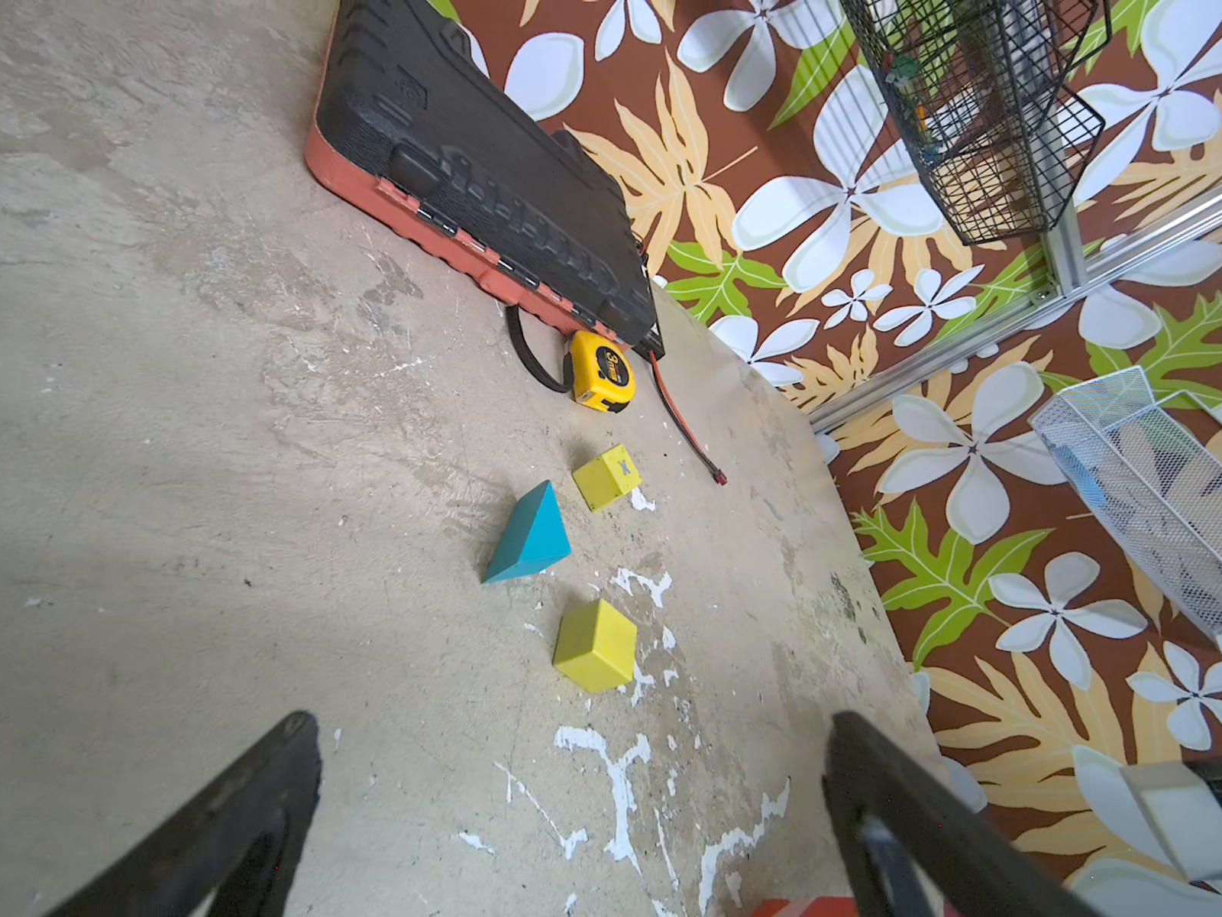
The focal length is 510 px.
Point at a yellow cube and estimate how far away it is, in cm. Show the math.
Location: (594, 657)
Edge pixels: (588, 691), (606, 602)
Apparent span = sqrt((606 - 588)**2 + (691 - 602)**2) = 91 px
Real span ~ 4.5 cm
Depth = focal length * real span / apparent span = 510 * 4.5 / 91 = 25.2 cm
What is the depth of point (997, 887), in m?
0.059
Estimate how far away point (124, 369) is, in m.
0.187
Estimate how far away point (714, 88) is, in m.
0.514
